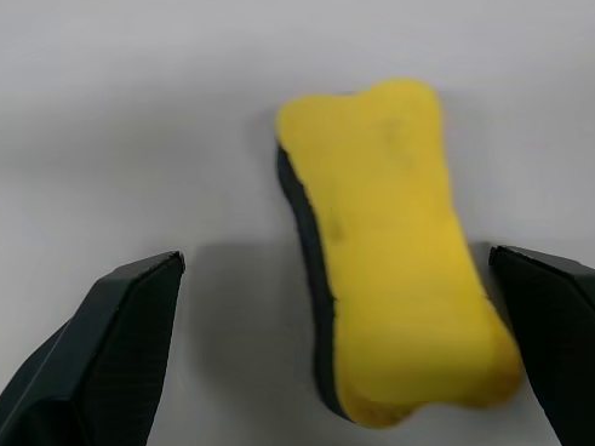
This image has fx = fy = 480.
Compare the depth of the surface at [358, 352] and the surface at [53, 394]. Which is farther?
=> The surface at [358, 352]
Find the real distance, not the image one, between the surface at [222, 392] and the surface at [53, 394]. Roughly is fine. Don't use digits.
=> Four centimetres
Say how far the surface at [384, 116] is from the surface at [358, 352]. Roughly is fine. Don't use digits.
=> Five centimetres
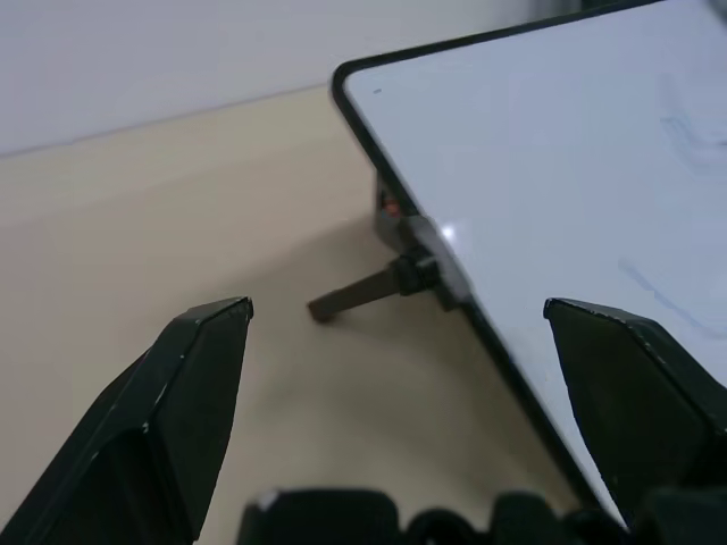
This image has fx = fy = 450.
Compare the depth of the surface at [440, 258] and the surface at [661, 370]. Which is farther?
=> The surface at [440, 258]
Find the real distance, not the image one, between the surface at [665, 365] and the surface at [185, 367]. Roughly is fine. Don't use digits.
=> Seven centimetres
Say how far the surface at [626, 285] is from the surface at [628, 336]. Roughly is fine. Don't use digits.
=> Eleven centimetres
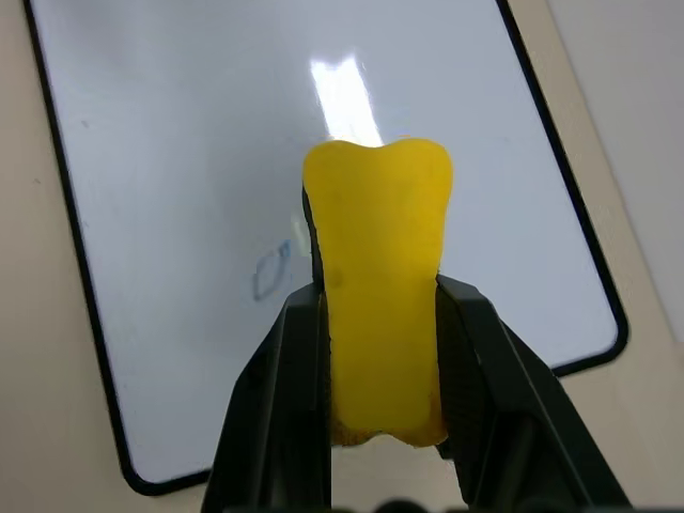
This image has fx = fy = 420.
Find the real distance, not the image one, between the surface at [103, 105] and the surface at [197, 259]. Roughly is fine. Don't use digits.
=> Nine centimetres
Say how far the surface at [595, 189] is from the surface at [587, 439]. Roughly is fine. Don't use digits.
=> Eighteen centimetres
